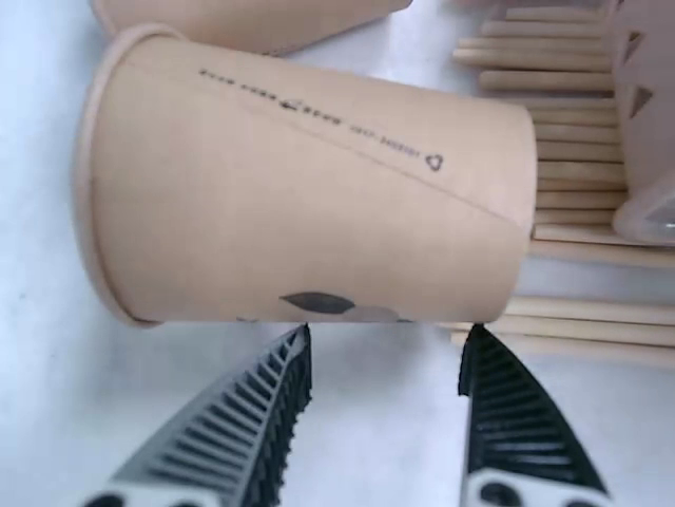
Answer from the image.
(1) please estimate depth for the point at column 88, row 34
Solution: Around 19.4 cm
(2) Distance from camera: which is greater, the point at column 53, row 482 or the point at column 293, row 196?
Solution: The point at column 53, row 482
(3) i need the depth for the point at column 378, row 59
Solution: Around 16.9 cm
(4) distance camera the point at column 527, row 306
Solution: Around 13.9 cm
(5) Give me the range from the camera to the point at column 262, row 135.
Solution: Around 8.9 cm
(6) What distance separates the point at column 492, row 182 from the camera?
Solution: Around 9.0 cm
